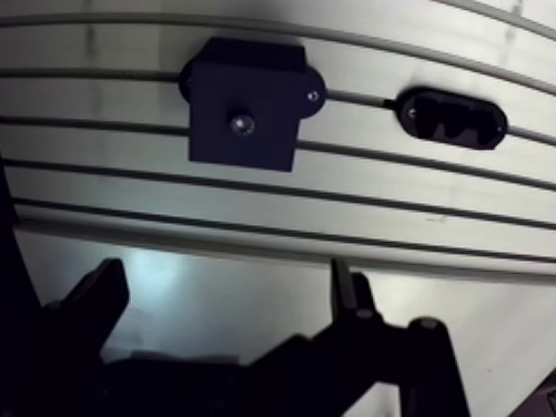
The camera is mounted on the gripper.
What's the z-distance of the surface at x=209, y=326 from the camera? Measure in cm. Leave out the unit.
50
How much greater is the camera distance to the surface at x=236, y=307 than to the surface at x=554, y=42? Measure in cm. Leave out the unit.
19
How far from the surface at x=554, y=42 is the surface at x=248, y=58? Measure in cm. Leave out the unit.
26
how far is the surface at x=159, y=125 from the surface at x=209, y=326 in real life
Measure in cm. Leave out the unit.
26
